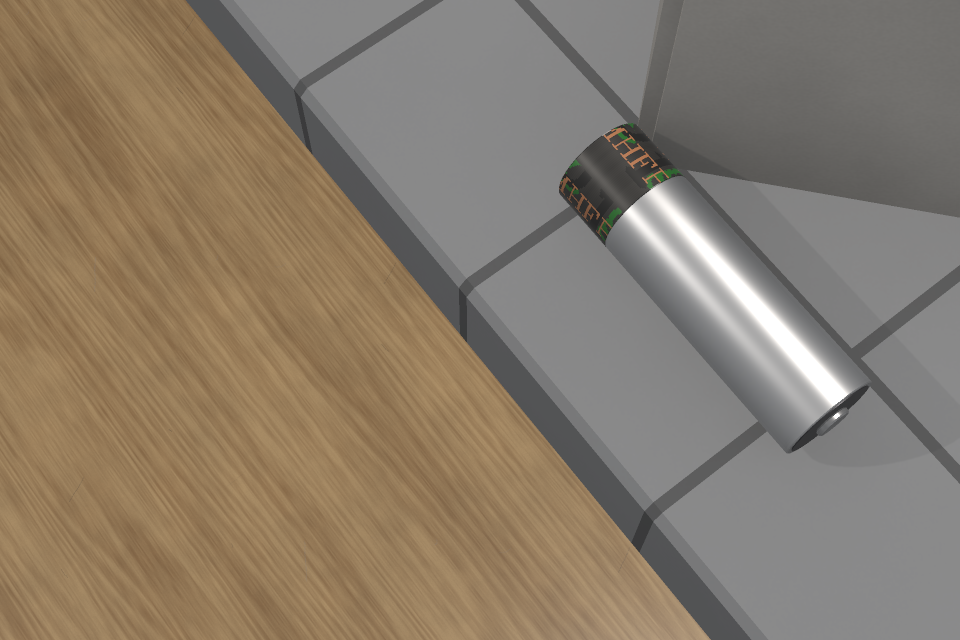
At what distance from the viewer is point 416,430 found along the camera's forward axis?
1036mm

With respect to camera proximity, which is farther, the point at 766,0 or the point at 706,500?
the point at 706,500

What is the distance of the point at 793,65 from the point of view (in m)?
0.27

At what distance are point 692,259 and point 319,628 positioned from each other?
2.460 ft

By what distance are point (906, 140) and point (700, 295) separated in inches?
1.99

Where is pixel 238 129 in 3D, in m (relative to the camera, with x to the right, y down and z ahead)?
(-0.185, -0.146, 1.126)

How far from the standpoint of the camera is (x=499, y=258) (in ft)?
1.00

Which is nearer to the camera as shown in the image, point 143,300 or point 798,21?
point 798,21

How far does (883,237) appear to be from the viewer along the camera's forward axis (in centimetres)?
30.6

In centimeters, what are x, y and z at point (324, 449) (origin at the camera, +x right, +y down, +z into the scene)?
(-10.9, 9.1, 103.0)

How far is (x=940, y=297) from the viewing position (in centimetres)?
30.1

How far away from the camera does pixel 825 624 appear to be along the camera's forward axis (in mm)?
275

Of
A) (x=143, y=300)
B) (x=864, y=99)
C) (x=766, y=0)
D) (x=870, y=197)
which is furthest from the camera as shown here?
(x=143, y=300)

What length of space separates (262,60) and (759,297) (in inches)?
4.96

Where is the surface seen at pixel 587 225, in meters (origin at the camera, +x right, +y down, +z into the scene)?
(0.022, -0.019, 0.298)

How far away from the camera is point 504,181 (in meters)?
0.31

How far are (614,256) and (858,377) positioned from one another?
2.12 inches

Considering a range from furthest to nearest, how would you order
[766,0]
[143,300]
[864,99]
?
1. [143,300]
2. [864,99]
3. [766,0]

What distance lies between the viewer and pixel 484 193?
1.014 ft

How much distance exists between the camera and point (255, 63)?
1.106ft

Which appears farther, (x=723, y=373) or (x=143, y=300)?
(x=143, y=300)
